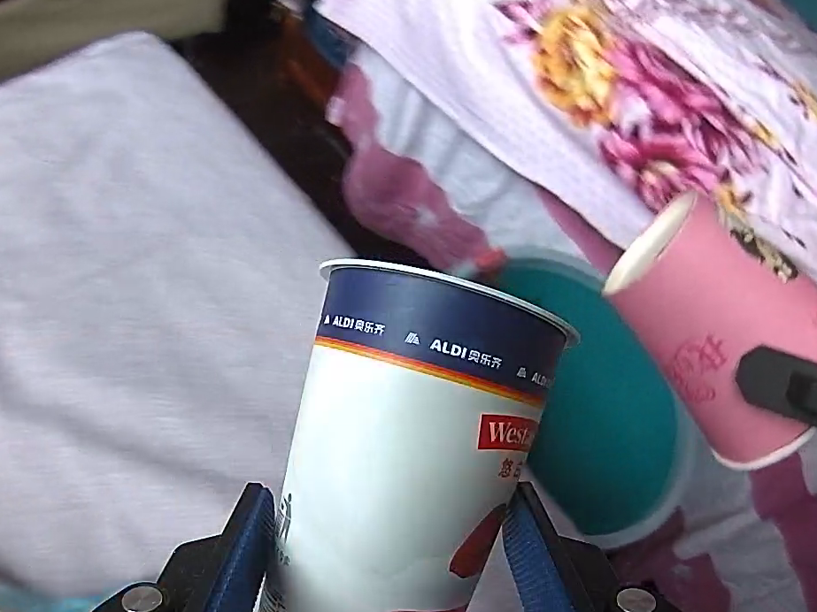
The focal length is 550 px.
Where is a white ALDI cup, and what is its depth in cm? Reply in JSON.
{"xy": [401, 505], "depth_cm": 9.4}
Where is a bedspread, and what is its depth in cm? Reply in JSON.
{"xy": [73, 284], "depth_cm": 25.1}
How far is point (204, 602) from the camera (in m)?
0.074
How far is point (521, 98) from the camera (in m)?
0.462
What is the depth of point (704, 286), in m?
0.151
